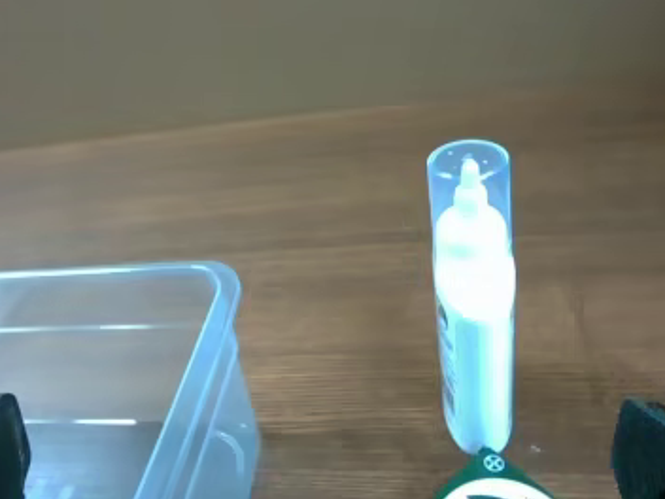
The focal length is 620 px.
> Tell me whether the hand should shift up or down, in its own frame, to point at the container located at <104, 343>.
Down.
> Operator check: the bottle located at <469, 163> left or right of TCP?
Right.
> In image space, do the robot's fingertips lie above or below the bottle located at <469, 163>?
Below.
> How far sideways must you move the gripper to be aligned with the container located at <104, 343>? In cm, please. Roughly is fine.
Left by 11 centimeters.
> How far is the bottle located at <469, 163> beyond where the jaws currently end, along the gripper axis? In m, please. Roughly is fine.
About 0.13 meters.
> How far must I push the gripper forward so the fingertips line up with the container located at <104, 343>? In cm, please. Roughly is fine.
About 17 centimeters.
